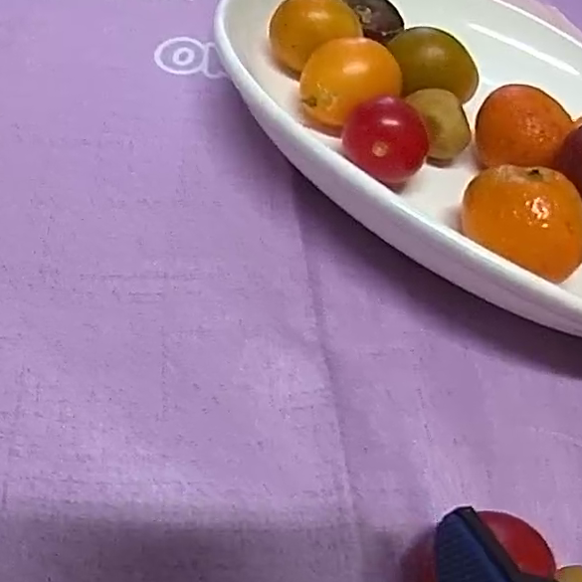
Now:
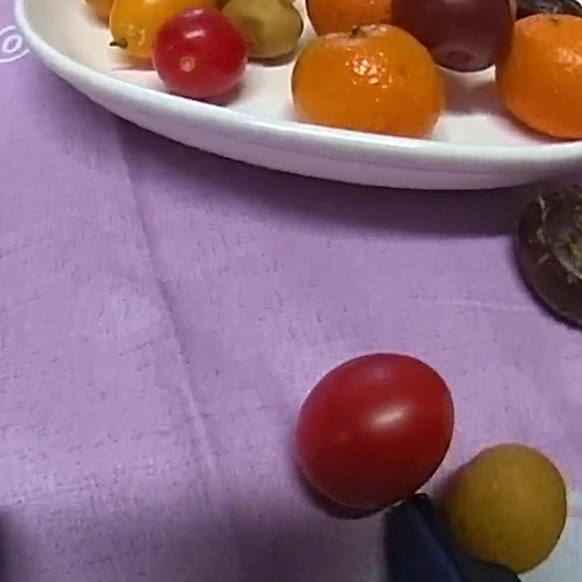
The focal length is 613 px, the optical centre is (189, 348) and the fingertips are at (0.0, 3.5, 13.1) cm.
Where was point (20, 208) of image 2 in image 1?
[192, 236]
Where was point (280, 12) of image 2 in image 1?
[458, 121]
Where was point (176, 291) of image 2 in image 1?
[337, 365]
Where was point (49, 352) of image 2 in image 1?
[210, 392]
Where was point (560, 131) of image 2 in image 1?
out of view
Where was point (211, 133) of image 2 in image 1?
[388, 222]
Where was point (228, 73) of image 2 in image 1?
[409, 167]
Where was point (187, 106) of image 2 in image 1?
[375, 190]
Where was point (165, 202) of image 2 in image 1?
[332, 275]
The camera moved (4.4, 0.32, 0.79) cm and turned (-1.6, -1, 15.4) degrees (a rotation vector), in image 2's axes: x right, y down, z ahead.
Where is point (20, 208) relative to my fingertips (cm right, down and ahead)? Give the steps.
Match in image 1: (192, 236)
Lens distortion: small
Corrected for the turn = (192, 236) rotated by (1.6, 1, -15.4) degrees = (170, 220)
Parallax in x = 170 − 20 = 150 px
Pixels from centre = 170 − 189 = -19 px
Depth = (focal length × move right − pixels from centre × move ahead) / parallax = (613 × 4.4 − (-19) × 0.79) / 150 = (2697.2 − (-15.01)) / 150 = 2712.21 / 150 = 18.1 cm
Right of the camera ≈ -5.2 cm
Down from the camera ≈ -4.3 cm
From the fingertips = (right, down, depth) − fingertips = (-5.2, -4.3, 18.1) − (0.0, 3.5, 13.1) = (-5.2, -7.8, 5.0) cm
Is that point where the fingertips would close? no
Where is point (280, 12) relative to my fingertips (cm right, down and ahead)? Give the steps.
Match in image 1: (458, 121)
Lens distortion: too large to triangulate
Depth ≈ 18.3 cm
Right of the camera ≈ 3.0 cm
Down from the camera ≈ -11.3 cm
From the fingertips = (right, down, depth) − fingertips = (3.0, -11.3, 18.3) − (0.0, 3.5, 13.1) = (3.0, -14.8, 5.2) cm
Is that point where the fingertips would close? no
